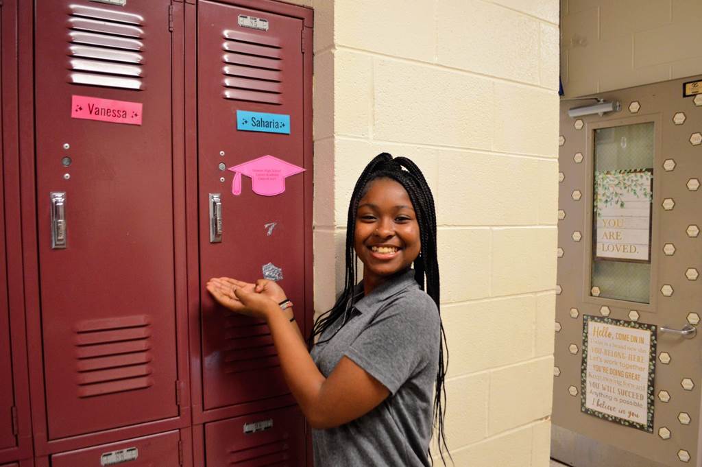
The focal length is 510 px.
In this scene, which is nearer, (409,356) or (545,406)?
(409,356)

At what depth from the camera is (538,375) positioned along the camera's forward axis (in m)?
1.84

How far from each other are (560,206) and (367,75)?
1.95m

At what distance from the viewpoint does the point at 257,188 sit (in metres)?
1.32

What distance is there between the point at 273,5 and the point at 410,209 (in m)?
0.67

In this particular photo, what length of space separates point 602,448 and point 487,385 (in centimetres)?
157

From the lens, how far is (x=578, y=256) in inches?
112

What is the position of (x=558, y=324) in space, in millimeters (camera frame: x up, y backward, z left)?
(-524, -2971, -1200)

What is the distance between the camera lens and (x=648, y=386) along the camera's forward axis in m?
2.56

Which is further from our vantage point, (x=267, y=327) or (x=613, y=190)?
(x=613, y=190)

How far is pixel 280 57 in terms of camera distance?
134 centimetres

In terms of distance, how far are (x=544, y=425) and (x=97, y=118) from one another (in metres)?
1.75

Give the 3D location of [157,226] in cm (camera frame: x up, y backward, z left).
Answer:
(2, -121, 46)

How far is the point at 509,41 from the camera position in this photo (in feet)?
5.53

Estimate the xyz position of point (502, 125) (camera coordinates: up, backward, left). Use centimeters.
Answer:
(35, -168, -50)

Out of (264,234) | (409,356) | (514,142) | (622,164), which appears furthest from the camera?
(622,164)

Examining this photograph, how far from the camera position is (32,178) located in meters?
1.08

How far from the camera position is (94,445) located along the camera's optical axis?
116 centimetres

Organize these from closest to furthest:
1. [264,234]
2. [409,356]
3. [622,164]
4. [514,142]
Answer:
1. [409,356]
2. [264,234]
3. [514,142]
4. [622,164]

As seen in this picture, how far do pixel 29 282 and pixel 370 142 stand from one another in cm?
87

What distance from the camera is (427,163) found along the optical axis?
1510mm

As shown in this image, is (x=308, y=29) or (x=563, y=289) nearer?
(x=308, y=29)

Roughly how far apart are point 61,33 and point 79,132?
210mm
